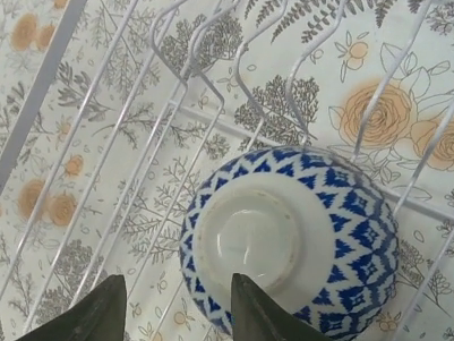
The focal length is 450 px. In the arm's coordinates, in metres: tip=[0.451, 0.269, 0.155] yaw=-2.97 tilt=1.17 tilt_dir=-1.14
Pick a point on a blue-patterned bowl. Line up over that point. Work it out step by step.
Blue-patterned bowl: at (292, 218)
Where the gripper would land: (299, 305)
Error right in the picture ~ 0.024 m
Error up in the picture ~ 0.032 m
Picture right, in the arm's axes = (cos(yaw), sin(yaw)) = (cos(-2.97), sin(-2.97)) = (-0.985, -0.171)
Picture up, in the arm's axes = (-sin(yaw), cos(yaw)) = (0.171, -0.985)
Move = error right * picture right + error up * picture up = 0.024 * (-0.985, -0.171) + 0.032 * (0.171, -0.985) = (-0.018, -0.036) m
Target = tip + move = (0.451, 0.269) + (-0.018, -0.036) = (0.433, 0.233) m
Distance to move = sqrt((-0.018)**2 + (-0.036)**2) = 0.040 m
Lined up to begin with (within 0.02 m)? 0.040 >= 0.02, so no
